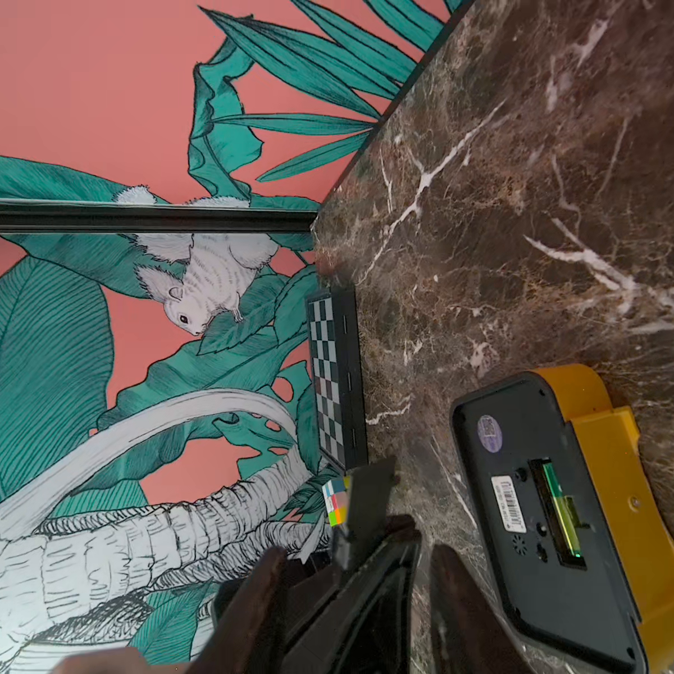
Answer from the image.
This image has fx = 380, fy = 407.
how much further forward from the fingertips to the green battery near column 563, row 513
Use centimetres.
9.0 centimetres.

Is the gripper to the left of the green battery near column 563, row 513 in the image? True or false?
True.

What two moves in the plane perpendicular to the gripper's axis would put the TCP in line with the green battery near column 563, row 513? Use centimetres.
Right: 11.7 centimetres; down: 8.6 centimetres.

